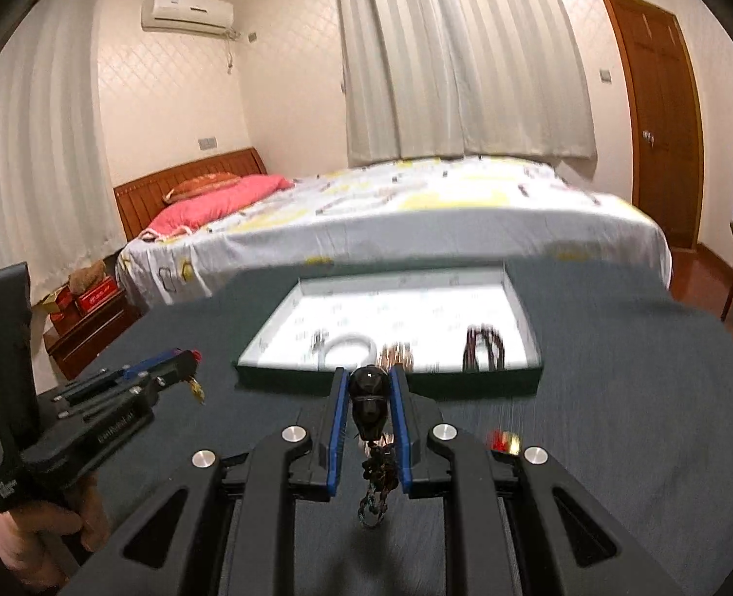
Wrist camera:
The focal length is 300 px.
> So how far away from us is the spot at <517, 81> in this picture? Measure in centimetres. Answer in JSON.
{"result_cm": 128.5}
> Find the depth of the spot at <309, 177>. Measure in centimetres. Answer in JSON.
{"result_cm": 212.9}
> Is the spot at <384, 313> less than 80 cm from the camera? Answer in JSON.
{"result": true}
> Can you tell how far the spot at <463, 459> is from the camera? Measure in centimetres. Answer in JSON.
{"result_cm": 6.2}
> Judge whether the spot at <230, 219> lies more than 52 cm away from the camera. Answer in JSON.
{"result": true}
